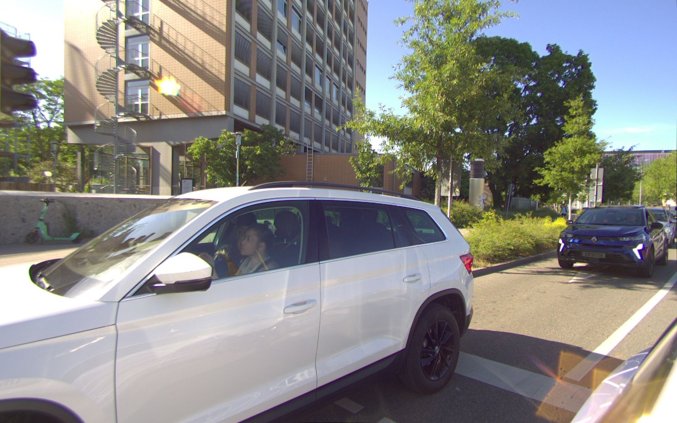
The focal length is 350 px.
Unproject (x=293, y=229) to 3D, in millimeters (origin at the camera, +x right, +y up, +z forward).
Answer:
(-266, -142, 2325)

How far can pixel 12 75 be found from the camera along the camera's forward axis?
351 cm

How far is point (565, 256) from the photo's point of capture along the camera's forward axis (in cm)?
852

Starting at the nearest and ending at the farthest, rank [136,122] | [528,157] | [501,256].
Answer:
[501,256] < [136,122] < [528,157]

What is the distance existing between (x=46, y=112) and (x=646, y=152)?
73750mm

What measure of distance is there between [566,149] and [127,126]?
32.2m

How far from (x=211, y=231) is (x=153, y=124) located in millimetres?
31968

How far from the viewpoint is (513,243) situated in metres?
10.0

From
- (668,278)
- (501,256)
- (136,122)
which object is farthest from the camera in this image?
(136,122)

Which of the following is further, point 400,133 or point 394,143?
point 394,143

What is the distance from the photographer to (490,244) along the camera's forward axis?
30.8 feet

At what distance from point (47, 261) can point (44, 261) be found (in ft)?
0.11

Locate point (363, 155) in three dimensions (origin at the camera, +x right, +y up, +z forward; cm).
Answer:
(182, 315, 2199)

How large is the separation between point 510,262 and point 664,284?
115 inches

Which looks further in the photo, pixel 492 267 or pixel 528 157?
pixel 528 157

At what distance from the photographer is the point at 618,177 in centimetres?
2387

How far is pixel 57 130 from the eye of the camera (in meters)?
48.1

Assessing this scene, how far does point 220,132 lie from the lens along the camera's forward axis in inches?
1074

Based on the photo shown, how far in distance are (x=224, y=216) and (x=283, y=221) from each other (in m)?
0.62

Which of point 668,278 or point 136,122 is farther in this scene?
point 136,122

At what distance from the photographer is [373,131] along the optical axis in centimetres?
835

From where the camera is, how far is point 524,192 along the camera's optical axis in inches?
1844

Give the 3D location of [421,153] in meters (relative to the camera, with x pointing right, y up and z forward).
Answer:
(2.16, 1.28, 8.65)
